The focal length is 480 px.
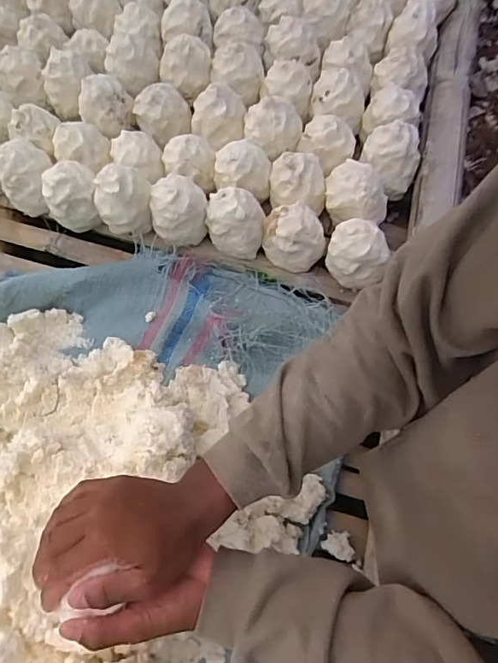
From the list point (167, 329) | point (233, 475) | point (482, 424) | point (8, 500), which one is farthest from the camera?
point (167, 329)

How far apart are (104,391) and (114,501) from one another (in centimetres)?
31.7

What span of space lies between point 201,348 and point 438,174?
17.37 inches

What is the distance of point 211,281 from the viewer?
0.751 meters

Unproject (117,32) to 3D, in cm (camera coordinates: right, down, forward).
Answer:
(-21.7, -48.8, 81.3)

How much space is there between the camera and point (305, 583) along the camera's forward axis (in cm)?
39.2

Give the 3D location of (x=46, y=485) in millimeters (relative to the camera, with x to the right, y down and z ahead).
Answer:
(-254, 193, 583)

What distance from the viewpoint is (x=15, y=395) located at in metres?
0.669

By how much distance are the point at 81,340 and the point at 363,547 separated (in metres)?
0.496

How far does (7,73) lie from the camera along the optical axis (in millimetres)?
775

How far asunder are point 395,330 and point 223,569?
246 millimetres

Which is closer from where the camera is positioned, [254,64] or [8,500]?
[8,500]

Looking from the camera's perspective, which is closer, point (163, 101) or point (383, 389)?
point (383, 389)

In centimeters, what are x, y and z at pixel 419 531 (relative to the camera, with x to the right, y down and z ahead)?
(13.5, 15.9, 38.4)

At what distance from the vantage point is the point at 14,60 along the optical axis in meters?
0.774

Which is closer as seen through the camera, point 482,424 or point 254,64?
point 482,424

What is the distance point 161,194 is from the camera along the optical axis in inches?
27.52

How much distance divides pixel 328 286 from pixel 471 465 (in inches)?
18.38

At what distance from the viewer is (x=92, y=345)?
720 millimetres

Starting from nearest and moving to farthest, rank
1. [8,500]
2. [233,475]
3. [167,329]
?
[233,475] < [8,500] < [167,329]

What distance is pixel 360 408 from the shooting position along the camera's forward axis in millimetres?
394

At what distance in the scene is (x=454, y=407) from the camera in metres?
0.352

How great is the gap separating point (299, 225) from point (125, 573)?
1.685ft
